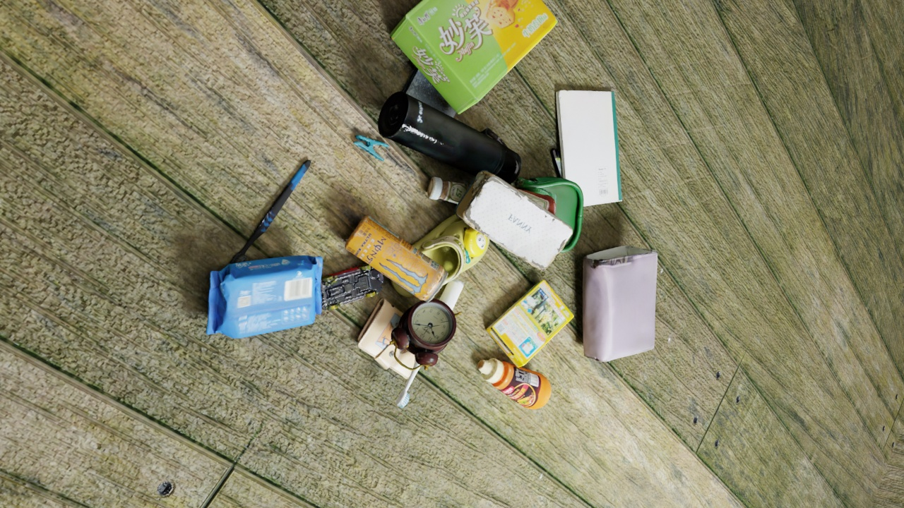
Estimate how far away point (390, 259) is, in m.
0.901
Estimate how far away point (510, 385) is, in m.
1.094
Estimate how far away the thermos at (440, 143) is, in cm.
97.8
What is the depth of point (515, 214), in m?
0.953
